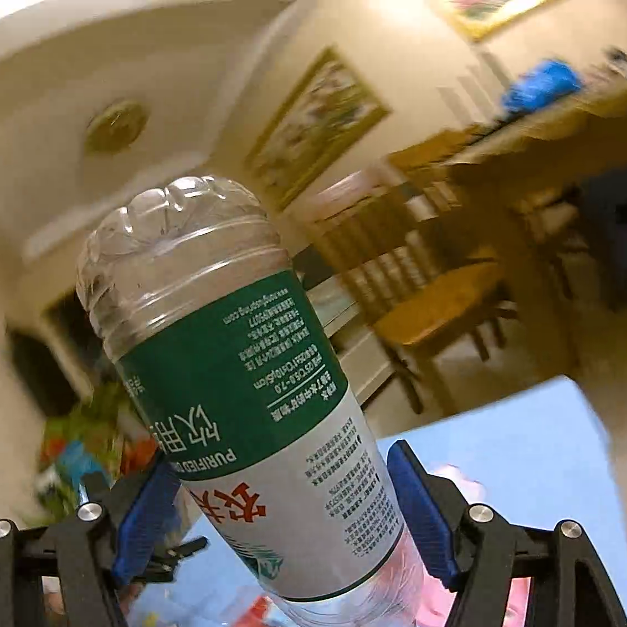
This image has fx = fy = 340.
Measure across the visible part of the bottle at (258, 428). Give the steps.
True span ≈ 5.5 cm
Opposite edges: (175, 470), (348, 385)
Span in the image = √((348 - 175)² + (470 - 385)²) = 193 px
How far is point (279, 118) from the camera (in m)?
2.535
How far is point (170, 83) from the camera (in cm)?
214.4
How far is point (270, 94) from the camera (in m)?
2.395
